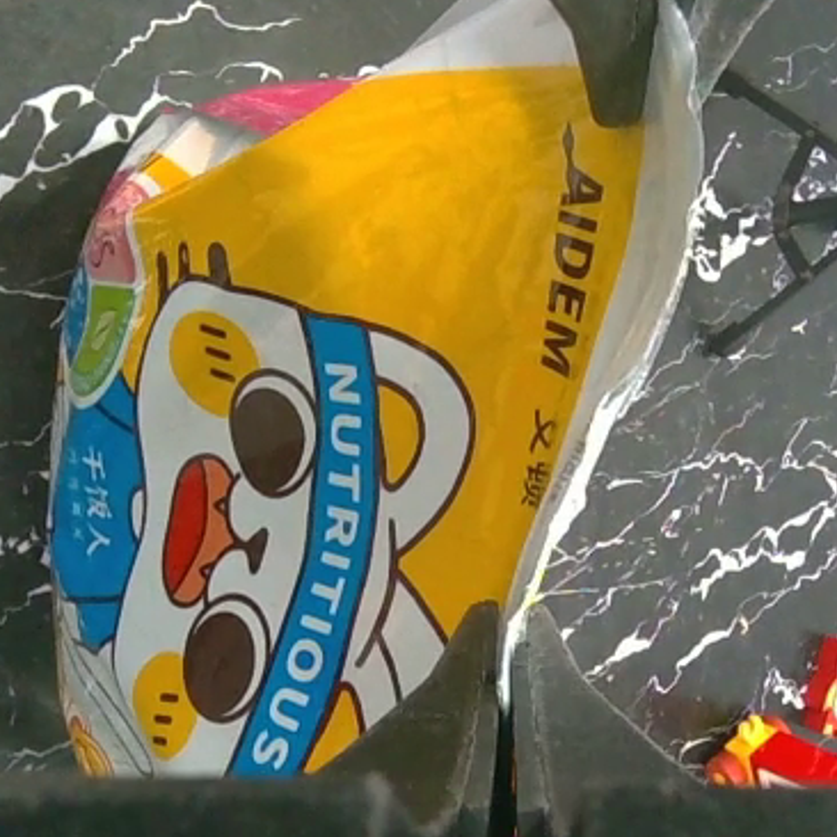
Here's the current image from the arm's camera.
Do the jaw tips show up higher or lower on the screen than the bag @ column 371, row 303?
lower
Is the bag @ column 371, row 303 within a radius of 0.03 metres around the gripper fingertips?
no
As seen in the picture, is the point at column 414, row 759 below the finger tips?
yes
